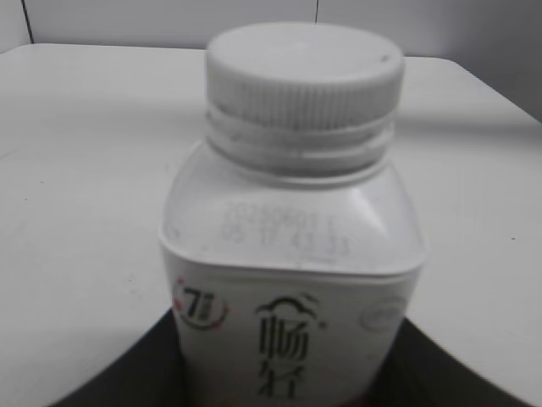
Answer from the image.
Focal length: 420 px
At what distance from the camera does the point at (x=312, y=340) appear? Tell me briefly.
Somewhere near 77mm.
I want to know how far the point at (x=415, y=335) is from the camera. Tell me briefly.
Around 88mm.
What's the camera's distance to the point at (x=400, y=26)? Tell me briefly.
About 536mm from the camera.
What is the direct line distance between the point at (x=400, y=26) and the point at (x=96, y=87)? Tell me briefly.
Somewhere around 375mm.
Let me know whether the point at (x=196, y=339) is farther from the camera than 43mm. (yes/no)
Yes
